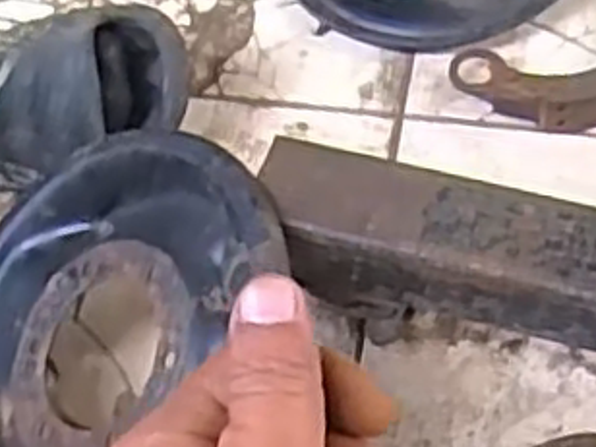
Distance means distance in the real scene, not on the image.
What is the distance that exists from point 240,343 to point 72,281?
0.459 m

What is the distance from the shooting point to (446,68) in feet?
2.927

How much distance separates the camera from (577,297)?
2.006 ft

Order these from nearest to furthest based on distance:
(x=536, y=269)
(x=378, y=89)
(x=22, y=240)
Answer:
(x=536, y=269)
(x=22, y=240)
(x=378, y=89)

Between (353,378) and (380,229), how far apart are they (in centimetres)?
34.8

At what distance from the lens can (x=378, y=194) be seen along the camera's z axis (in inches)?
25.57

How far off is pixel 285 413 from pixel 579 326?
39.2 centimetres

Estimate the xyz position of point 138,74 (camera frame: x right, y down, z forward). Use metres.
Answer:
(-0.111, -0.104, 0.827)

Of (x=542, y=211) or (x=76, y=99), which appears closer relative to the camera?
(x=542, y=211)

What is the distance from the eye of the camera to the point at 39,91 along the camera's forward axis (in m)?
0.799

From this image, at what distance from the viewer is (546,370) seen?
76.0 cm

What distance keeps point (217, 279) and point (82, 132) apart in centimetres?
18.9

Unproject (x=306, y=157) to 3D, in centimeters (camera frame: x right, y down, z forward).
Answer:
(0.5, -3.8, 66.6)

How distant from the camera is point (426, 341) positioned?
30.72 inches

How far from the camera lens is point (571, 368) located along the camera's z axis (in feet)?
2.489

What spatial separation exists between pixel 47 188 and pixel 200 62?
0.210m

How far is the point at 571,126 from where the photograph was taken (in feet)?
2.783

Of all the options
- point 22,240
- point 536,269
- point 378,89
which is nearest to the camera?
point 536,269

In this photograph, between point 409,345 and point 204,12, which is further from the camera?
point 204,12

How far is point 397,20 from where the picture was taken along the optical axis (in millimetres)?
902

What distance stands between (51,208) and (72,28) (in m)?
0.126

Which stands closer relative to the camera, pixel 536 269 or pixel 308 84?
pixel 536 269

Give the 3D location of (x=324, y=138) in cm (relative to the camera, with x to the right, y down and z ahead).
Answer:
(2.0, -6.5, 88.3)
